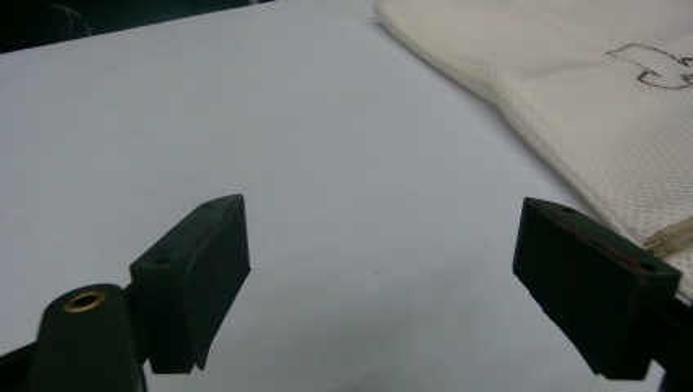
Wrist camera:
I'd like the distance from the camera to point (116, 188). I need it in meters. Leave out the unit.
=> 0.200
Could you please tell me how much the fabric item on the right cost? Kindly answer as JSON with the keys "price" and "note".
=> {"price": null, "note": "The photo doesn't show what it cost, so I can't tell."}
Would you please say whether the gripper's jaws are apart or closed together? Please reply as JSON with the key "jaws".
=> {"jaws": "apart"}
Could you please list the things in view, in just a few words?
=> White mesh fabric item, pale tabletop, dark gripper jaws
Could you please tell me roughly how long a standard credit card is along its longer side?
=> About 8.6 cm
